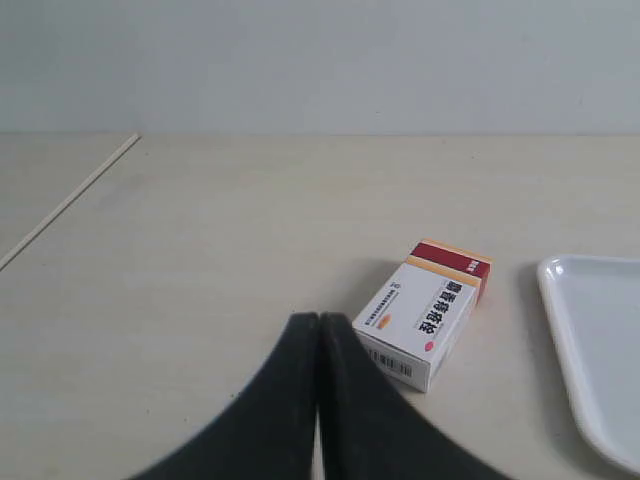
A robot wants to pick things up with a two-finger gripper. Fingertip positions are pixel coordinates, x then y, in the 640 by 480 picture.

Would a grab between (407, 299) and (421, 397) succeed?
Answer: No

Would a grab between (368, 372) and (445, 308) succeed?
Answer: No

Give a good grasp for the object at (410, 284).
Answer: [[349, 333], [472, 343]]

